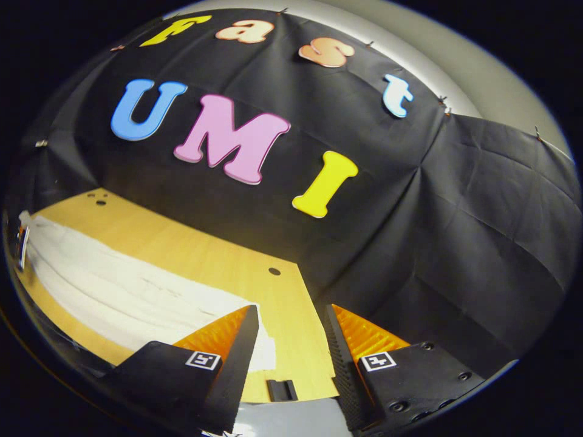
In this image, the depth of point <192, 213> is roughly 739 millimetres.
In this image, the depth of point <190, 283> is roughly 484 millimetres.
In this image, the depth of point <371, 287> is roughly 821 millimetres.
